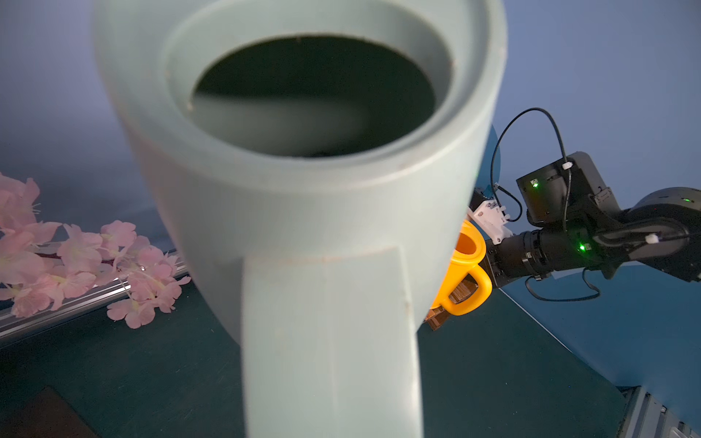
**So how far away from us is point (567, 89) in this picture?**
The camera is 433 mm from point (567, 89).

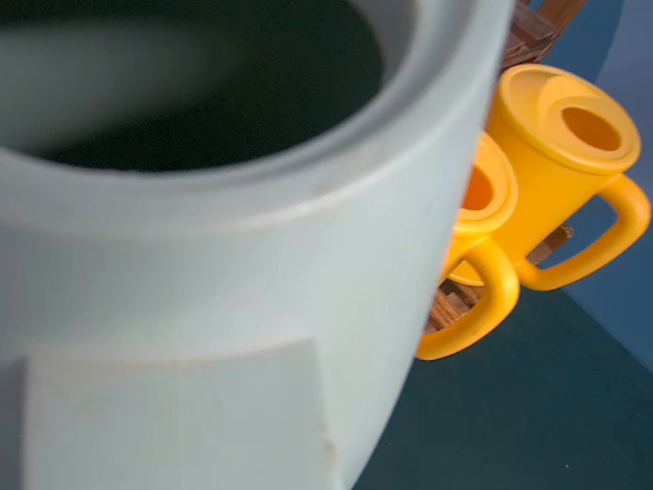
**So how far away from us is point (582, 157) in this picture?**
The camera is 312 mm from point (582, 157).

